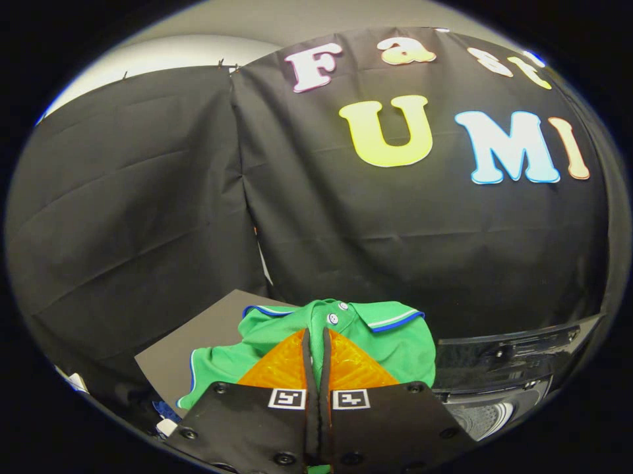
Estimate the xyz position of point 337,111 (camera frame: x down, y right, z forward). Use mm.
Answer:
(-561, 79, 703)

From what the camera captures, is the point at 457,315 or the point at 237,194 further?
the point at 237,194

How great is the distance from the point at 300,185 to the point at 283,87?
549 millimetres

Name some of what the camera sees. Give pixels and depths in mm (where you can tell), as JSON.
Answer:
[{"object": "green shirt", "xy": [395, 342]}, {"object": "washer", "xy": [500, 376]}, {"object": "dark board", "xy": [191, 342], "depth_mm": 273}]

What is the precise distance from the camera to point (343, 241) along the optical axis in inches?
33.82

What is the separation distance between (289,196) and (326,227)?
8.39 inches

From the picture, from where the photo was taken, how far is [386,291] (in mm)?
825

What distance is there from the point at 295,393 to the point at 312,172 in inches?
33.01

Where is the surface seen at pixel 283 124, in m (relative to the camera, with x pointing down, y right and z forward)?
(-0.551, -0.143, 0.793)

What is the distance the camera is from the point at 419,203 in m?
0.680

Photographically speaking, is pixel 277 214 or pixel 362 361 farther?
pixel 277 214

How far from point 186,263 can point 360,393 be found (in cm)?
84.2

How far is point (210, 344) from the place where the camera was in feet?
0.874

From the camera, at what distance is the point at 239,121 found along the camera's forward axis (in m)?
0.848

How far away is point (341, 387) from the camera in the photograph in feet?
0.232

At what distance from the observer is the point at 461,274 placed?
655mm

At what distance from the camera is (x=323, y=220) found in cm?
86.5

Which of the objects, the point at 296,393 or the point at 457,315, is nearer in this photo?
the point at 296,393
